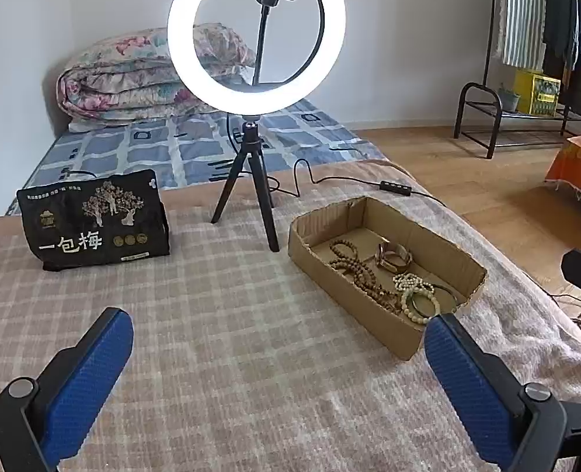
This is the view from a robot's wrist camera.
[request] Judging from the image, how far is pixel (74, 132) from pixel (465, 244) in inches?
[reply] About 50.0 inches, straight-line.
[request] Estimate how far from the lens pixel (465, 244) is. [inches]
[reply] The camera is 23.2 inches from pixel (465, 244).
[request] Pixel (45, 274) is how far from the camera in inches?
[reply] Close to 19.4 inches.
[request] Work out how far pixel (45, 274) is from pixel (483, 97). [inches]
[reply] 92.9 inches or so.
